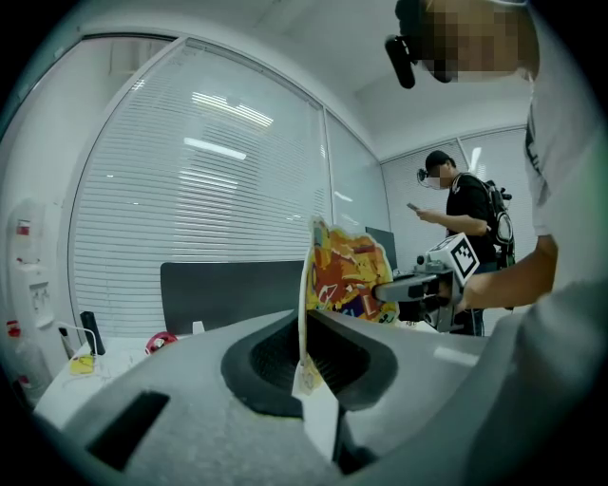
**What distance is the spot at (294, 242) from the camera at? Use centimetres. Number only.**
72.9

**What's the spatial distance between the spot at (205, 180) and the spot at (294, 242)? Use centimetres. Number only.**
48.5

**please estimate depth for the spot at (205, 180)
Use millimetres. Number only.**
469

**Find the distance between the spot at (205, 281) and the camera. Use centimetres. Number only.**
41.4

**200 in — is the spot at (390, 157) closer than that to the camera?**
yes

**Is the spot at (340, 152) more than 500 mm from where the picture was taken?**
yes

